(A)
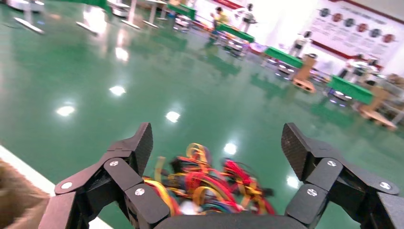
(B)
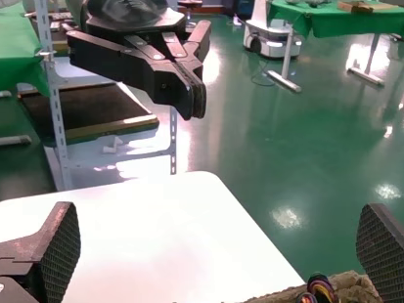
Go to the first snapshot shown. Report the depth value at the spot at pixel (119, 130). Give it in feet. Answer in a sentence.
The distance between the camera and the spot at pixel (119, 130) comes out to 5.2 feet.

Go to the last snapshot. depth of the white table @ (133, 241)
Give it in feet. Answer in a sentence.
Relative to the camera, the white table @ (133, 241) sits at a depth of 2.6 feet.

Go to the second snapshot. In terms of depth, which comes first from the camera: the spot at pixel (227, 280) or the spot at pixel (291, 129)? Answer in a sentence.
Of the spot at pixel (291, 129) and the spot at pixel (227, 280), the one nearer the lens is the spot at pixel (227, 280).

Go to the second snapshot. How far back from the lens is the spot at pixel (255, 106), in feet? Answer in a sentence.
From the lens, the spot at pixel (255, 106) is about 9.8 feet away.

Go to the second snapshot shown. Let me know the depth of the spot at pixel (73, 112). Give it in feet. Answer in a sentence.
The distance from the camera to the spot at pixel (73, 112) is 7.1 feet.

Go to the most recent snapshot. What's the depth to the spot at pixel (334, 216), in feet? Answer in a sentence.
In camera coordinates, the spot at pixel (334, 216) has a depth of 6.4 feet.

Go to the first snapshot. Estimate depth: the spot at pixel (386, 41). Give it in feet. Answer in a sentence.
In camera coordinates, the spot at pixel (386, 41) has a depth of 11.6 feet.

